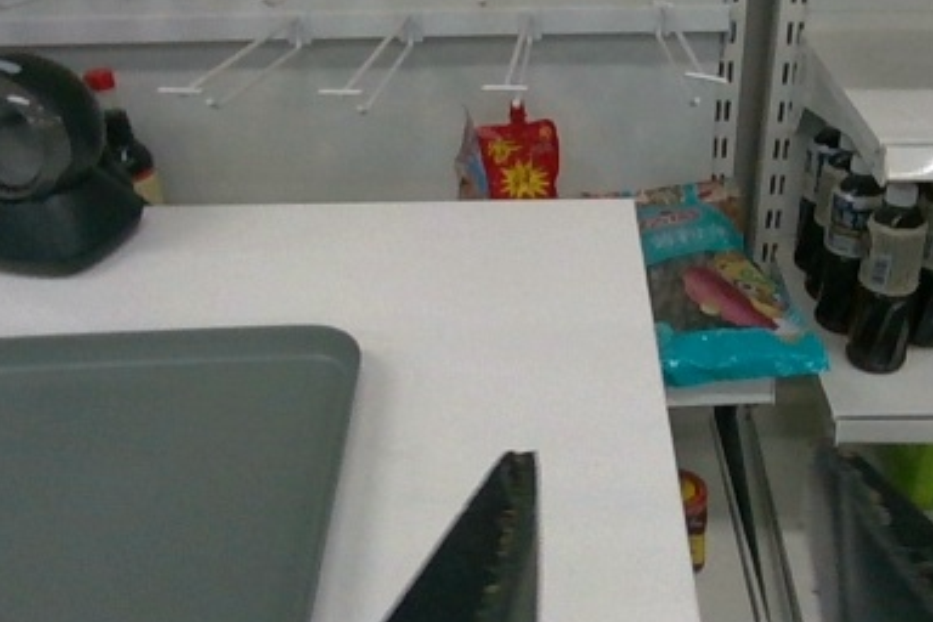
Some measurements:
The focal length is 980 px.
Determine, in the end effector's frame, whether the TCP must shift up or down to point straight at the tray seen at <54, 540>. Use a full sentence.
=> For pointing at the tray seen at <54, 540>, the required vertical shift in gripper coordinates is down.
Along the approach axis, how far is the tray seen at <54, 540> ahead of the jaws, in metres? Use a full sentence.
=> The gripper's remaining advance to be level with the tray seen at <54, 540> is 0.224 m.
